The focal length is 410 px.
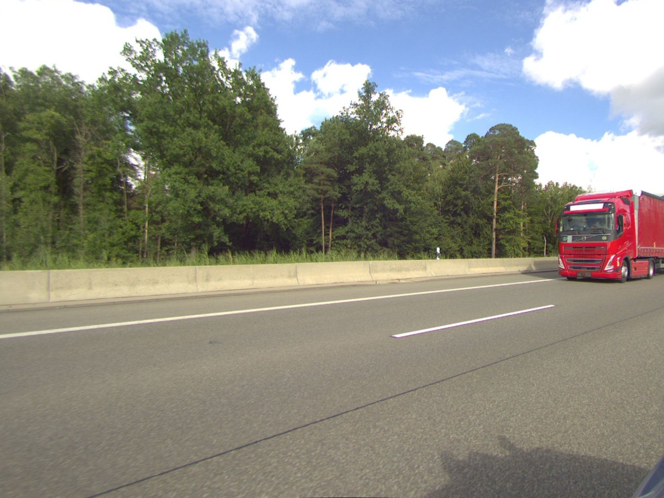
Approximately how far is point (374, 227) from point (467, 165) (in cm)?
2468

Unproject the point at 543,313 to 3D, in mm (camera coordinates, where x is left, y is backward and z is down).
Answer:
(-4701, -8974, 1375)

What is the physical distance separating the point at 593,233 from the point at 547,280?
2804 millimetres

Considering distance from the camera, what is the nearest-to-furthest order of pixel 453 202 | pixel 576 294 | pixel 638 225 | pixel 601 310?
pixel 601 310, pixel 576 294, pixel 638 225, pixel 453 202

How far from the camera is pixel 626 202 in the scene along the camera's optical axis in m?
17.3

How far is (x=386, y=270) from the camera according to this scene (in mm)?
17204

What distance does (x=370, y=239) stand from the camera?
50476 mm

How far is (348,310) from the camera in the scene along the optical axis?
9301 millimetres

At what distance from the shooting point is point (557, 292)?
12822 millimetres

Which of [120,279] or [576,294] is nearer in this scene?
[120,279]

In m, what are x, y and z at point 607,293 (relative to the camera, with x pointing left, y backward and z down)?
(-8.70, -12.62, 1.35)

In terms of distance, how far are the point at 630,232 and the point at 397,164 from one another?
29.3 meters

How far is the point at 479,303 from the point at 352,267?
640 centimetres

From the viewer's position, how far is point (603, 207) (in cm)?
1717

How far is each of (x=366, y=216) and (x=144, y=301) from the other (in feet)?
130

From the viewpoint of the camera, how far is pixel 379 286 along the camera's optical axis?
14604 millimetres

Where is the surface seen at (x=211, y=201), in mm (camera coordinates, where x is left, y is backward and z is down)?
(7829, -27149, -3003)

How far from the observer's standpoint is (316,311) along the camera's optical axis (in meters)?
9.21

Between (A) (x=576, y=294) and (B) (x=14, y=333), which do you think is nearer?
(B) (x=14, y=333)

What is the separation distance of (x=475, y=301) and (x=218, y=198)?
18.1 metres

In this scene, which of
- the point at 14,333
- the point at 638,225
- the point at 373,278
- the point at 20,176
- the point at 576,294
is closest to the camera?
the point at 14,333

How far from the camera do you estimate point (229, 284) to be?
42.3 ft

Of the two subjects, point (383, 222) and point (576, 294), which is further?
point (383, 222)
